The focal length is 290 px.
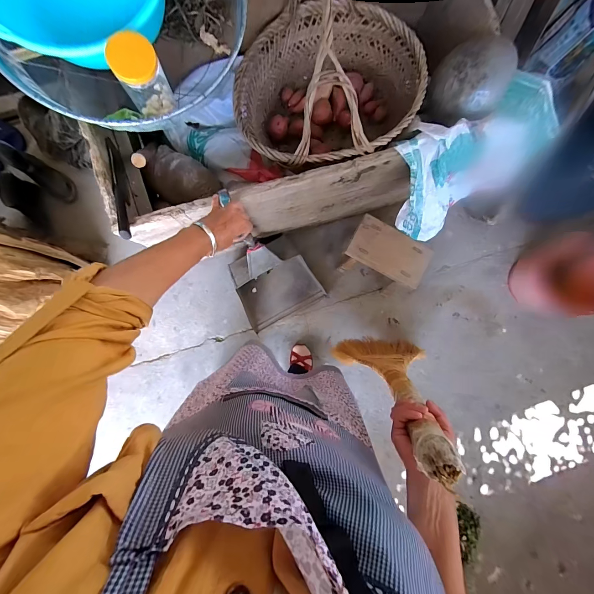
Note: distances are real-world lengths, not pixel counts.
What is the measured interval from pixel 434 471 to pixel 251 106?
93.0 cm

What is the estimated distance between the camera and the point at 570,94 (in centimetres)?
117.0

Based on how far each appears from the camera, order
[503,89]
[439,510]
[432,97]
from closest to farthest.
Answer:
[439,510], [503,89], [432,97]

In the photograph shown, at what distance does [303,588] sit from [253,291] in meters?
1.08

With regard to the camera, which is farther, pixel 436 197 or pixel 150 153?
pixel 150 153

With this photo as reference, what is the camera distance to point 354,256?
3.338 feet

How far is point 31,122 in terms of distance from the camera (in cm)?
112.3

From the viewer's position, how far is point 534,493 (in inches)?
48.87

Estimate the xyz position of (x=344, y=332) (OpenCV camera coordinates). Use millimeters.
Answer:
(193, 145, 1203)

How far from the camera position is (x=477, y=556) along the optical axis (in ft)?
3.85

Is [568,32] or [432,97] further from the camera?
[568,32]

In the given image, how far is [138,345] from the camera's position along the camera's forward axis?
3.829 ft

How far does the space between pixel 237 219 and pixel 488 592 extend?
1.66 meters

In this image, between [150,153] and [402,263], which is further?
[402,263]

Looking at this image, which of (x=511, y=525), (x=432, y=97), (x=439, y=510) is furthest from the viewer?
(x=511, y=525)

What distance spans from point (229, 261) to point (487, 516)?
1518 mm

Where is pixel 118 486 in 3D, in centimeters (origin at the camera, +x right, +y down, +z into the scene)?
(-9.5, 10.1, 15.7)

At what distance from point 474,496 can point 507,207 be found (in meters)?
1.19

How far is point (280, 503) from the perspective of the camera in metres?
0.15

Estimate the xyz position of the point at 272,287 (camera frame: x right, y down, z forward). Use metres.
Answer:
(-0.100, -0.040, 1.205)

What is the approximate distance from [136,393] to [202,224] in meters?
1.00

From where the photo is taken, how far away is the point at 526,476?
122.5 centimetres

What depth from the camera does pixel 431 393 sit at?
1.23 m
